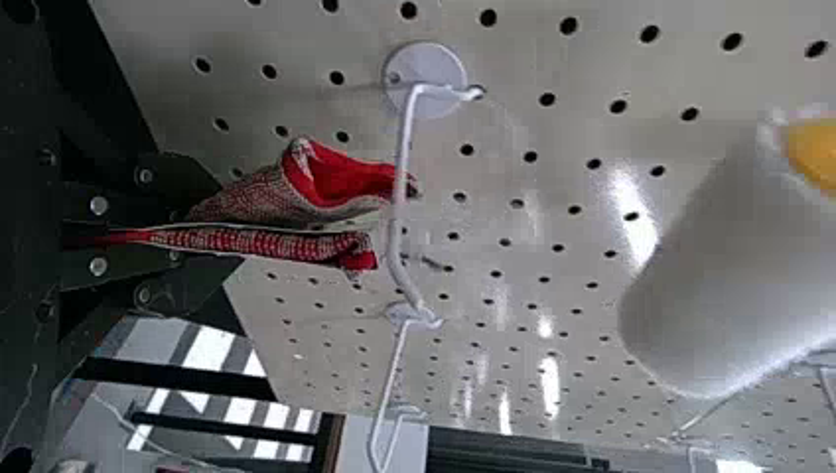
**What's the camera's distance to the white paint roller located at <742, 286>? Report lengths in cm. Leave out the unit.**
9.4

